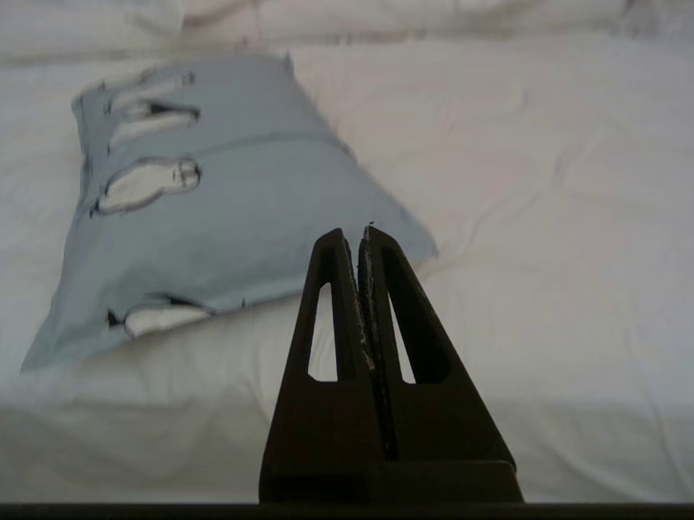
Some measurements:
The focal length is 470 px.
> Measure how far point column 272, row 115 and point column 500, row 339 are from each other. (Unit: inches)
13.1 inches
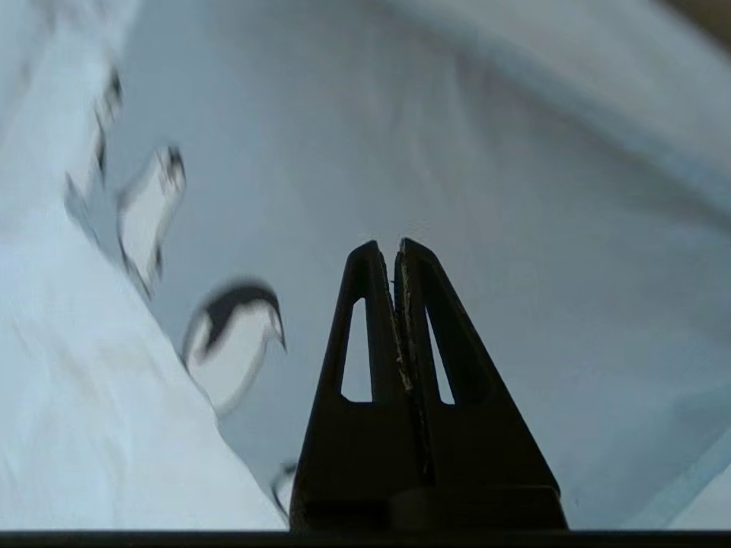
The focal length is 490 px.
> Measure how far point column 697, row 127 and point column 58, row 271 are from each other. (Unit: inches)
27.2 inches
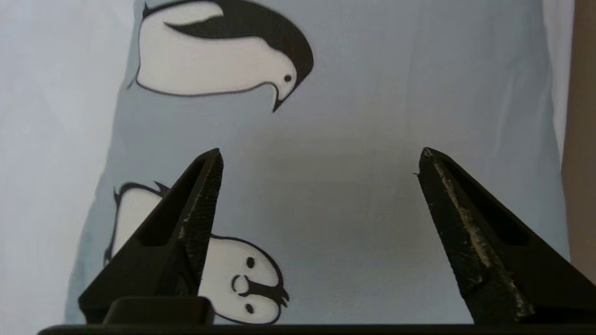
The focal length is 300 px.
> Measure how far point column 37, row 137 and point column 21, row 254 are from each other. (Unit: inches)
4.5 inches
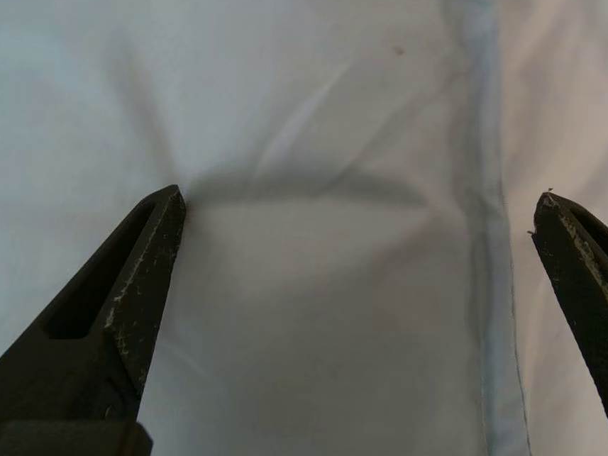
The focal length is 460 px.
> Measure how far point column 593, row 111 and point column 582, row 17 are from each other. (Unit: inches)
1.7 inches
